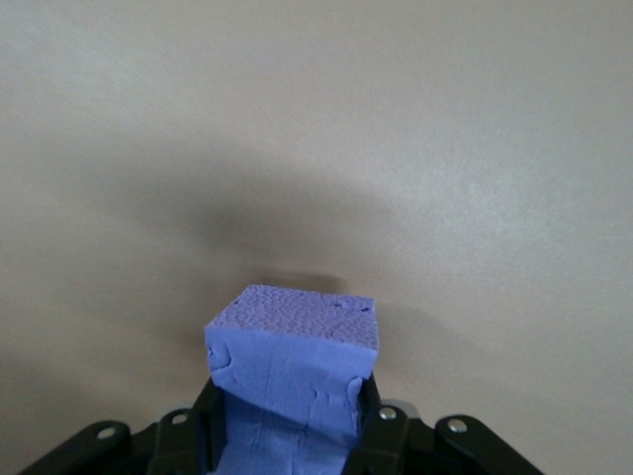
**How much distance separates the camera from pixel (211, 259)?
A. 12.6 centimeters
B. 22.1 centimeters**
B

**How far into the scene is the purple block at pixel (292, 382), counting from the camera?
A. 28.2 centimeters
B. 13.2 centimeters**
B

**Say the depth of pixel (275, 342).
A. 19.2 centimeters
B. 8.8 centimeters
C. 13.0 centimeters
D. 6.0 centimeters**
C

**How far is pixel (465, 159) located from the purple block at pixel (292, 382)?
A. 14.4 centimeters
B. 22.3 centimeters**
A

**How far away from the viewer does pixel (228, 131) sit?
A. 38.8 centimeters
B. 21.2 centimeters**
B

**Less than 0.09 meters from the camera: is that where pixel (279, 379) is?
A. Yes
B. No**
B

